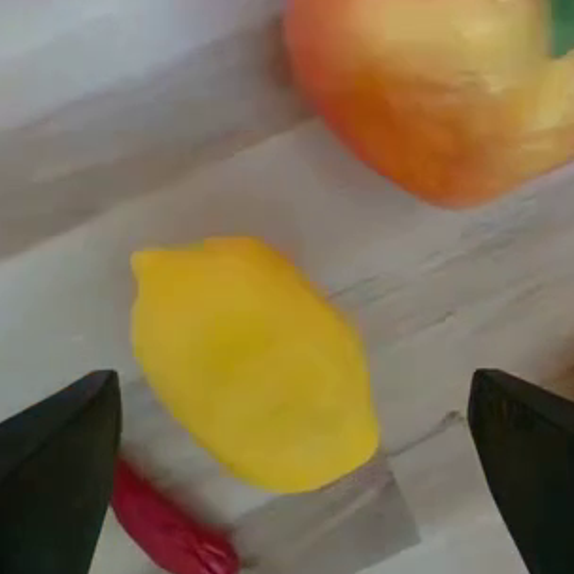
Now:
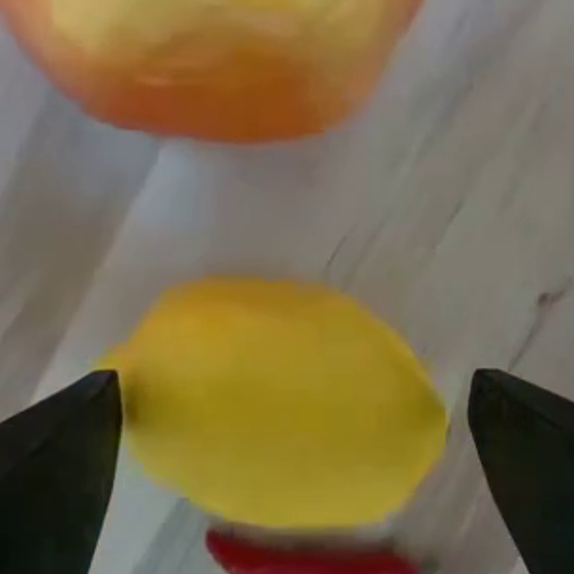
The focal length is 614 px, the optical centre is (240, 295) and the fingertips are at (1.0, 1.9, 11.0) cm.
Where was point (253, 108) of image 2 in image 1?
[422, 160]
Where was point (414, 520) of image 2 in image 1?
[263, 522]
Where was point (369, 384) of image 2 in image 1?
[341, 394]
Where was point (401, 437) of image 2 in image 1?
[342, 439]
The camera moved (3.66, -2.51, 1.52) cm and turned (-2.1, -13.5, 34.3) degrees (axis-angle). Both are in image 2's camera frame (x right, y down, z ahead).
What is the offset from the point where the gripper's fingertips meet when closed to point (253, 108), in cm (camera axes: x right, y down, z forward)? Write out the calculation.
In image 1: (422, 160)
Lens distortion: small
Corrected for the turn = (422, 160) rotated by (2.1, 13.5, -34.3) degrees = (457, -7)
Disparity in x = 457 - 253 = 204 px
Pixels from centre = 457 - 240 = 217 px
Depth = (focal length * move right - pixels from centre * move ahead) / disparity = (614 * 3.66 - 217 * 1.52) / 204 = (2247.24 - 329.84) / 204 = 1917.4 / 204 = 9.4 cm
Right of the camera = (x - centre x) * depth / focal length = (253 - 240) * 9.4 / 614 = 0.2 cm
Down from the camera = (y - centre y) * depth / focal length = (108 - 295) * 9.4 / 614 = -2.9 cm
Offset = (right, down, depth) - fingertips = (0.2, -2.9, 9.4) - (1.0, 1.9, 11.0) = (-0.8, -4.8, -1.6) cm
Would closing now pinch that exact spot? no
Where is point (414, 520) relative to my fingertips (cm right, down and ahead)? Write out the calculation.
In image 1: (263, 522)
Lens distortion: small
Corrected for the turn = (263, 522) rotated by (2.1, 13.5, -34.3) degrees = (528, 413)
Disparity in x = 528 - 414 = 114 px
Pixels from centre = 528 - 240 = 288 px
Depth = (focal length * move right - pixels from centre * move ahead) / disparity = (614 * 3.66 - 288 * 1.52) / 114 = (2247.24 - 437.76) / 114 = 1809.48 / 114 = 15.9 cm
Right of the camera = (x - centre x) * depth / focal length = (414 - 240) * 15.9 / 614 = 4.5 cm
Down from the camera = (y - centre y) * depth / focal length = (520 - 295) * 15.9 / 614 = 5.8 cm
Offset = (right, down, depth) - fingertips = (4.5, 5.8, 15.9) - (1.0, 1.9, 11.0) = (3.5, 3.9, 4.9) cm
Would closing now pinch that exact spot? no
